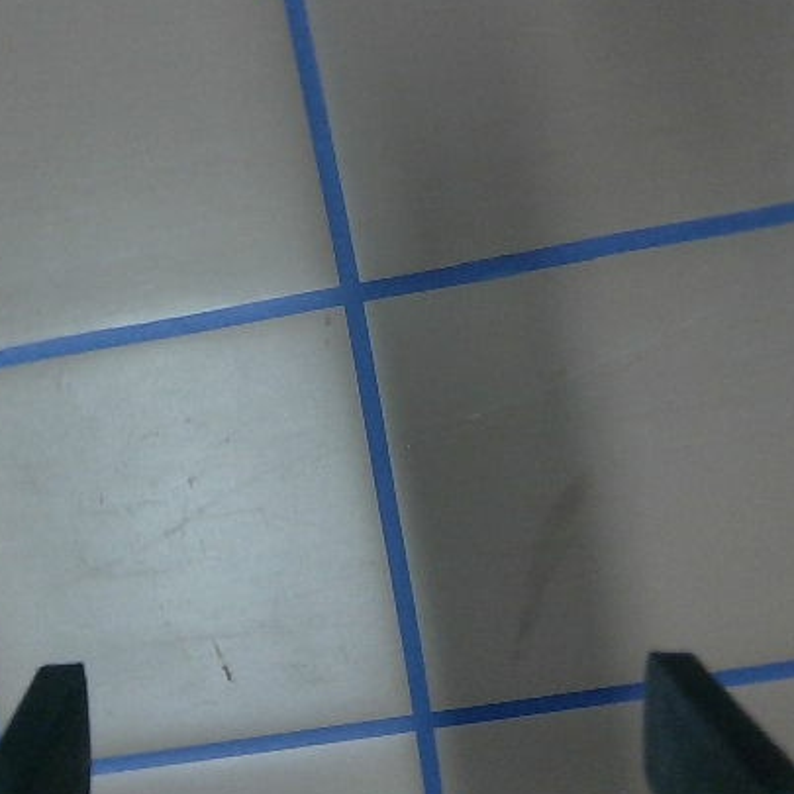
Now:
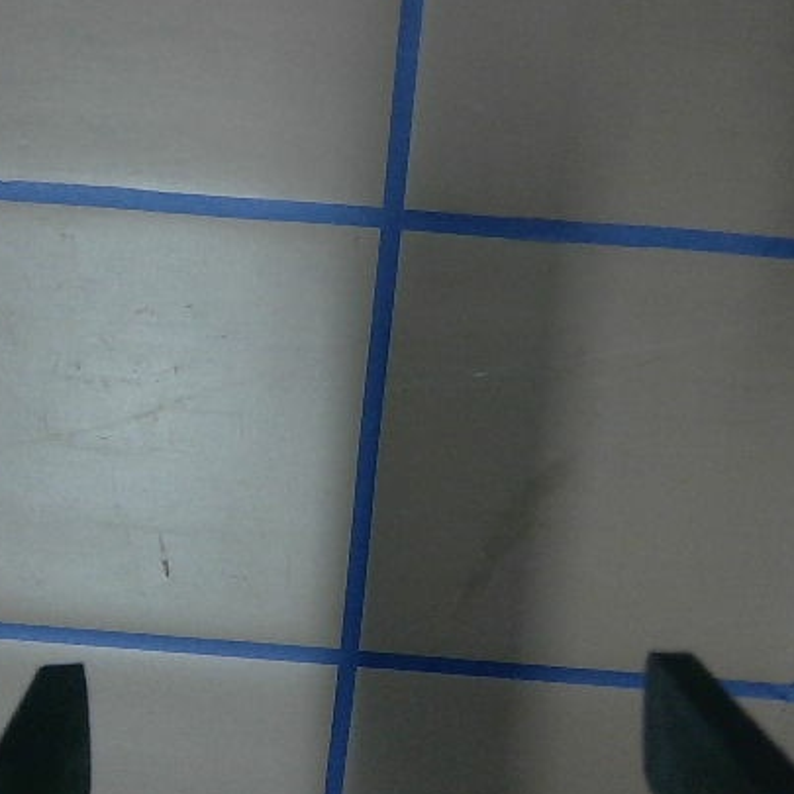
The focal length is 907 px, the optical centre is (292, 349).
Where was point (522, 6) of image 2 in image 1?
[416, 77]
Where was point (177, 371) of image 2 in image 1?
[192, 483]
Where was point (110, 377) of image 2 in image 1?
[132, 503]
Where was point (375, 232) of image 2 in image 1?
[339, 310]
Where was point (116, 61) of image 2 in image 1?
[69, 219]
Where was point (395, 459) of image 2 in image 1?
[416, 516]
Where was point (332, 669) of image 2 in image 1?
[410, 737]
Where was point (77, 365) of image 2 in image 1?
[100, 500]
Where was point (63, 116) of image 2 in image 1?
[35, 279]
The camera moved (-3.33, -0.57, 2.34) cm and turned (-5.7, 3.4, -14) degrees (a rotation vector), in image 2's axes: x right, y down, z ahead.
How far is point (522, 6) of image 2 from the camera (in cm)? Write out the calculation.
Match in image 1: (416, 77)
Lens distortion: small
Without the rotation = (416, 77) rotated by (5.7, -3.4, 14) degrees = (440, 12)
Parallax in x = 440 − 522 = -82 px
Pixels from centre = 440 − 292 = 148 px
Depth = (focal length × move right − pixels from centre × move ahead) ÷ parallax = (907 × (-3.33) − 148 × 2.34) ÷ (-82) = (-3020.31 − 346.32) ÷ (-82) = -3366.63 ÷ (-82) = 41.1 cm
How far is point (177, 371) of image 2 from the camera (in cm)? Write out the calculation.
Match in image 1: (192, 483)
Lens distortion: small
Without the rotation = (192, 483) rotated by (5.7, -3.4, 14) degrees = (120, 359)
Parallax in x = 120 − 177 = -57 px
Pixels from centre = 120 − 292 = -172 px
Depth = (focal length × move right − pixels from centre × move ahead) ÷ parallax = (907 × (-3.33) − (-172) × 2.34) ÷ (-57) = (-3020.31 − (-402.48)) ÷ (-57) = -2617.83 ÷ (-57) = 45.9 cm
